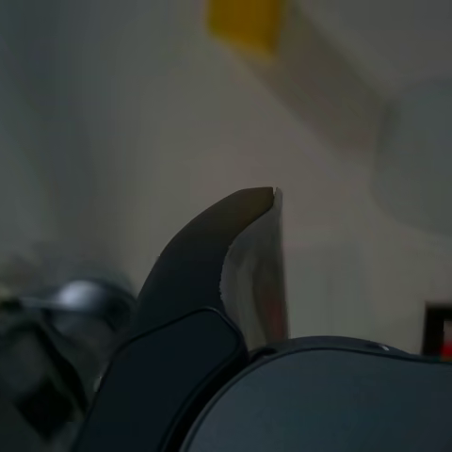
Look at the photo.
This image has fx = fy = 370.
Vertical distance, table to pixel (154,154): 0.0 inches
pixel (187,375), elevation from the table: 9.5 inches
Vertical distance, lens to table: 11.4 inches
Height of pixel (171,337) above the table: 9.2 inches
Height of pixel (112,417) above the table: 9.8 inches
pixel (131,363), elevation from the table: 9.4 inches
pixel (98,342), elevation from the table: 1.3 inches
